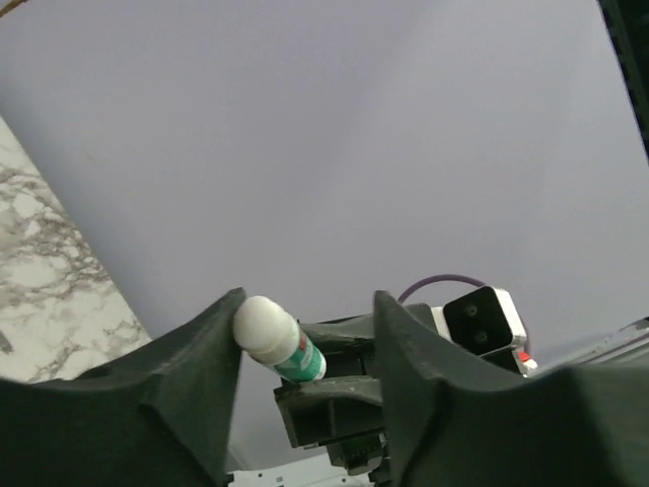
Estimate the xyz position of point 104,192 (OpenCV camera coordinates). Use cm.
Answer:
(-41.3, -10.4, 73.1)

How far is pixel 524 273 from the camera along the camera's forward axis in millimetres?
732

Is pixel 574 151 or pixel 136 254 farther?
pixel 136 254

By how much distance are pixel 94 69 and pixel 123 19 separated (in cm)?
9.8

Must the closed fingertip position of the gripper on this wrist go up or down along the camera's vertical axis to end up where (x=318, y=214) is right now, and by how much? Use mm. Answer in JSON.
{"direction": "up", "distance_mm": 80}

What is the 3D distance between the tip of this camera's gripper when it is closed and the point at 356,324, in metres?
0.079

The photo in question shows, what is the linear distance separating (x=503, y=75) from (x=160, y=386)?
0.725 m

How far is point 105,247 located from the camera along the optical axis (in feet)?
2.473

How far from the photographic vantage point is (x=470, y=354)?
88 millimetres

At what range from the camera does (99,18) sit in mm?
661

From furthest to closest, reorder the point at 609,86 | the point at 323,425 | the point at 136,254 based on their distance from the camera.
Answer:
1. the point at 136,254
2. the point at 609,86
3. the point at 323,425

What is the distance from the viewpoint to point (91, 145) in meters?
0.712

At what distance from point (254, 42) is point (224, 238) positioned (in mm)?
344

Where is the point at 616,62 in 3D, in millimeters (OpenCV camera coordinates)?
(461, -297, 628)

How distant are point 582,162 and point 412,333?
72.5cm

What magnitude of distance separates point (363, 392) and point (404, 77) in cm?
59.2

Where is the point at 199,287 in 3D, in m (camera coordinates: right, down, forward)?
(-0.249, 0.076, 0.768)

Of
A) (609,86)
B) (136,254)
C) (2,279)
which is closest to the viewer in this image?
(2,279)

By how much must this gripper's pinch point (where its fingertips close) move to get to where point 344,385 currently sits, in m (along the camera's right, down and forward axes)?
(0.014, 0.046, 0.038)

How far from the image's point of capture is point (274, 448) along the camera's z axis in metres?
0.854

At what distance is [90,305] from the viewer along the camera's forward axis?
65.7 centimetres

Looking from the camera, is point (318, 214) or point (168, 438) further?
point (318, 214)

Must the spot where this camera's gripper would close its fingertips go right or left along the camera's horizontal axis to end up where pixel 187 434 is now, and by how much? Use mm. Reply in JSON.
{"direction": "left", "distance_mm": 23}

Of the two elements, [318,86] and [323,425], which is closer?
[323,425]

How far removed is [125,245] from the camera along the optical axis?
29.62 inches

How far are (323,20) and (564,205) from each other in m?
0.518

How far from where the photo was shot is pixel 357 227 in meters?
0.726
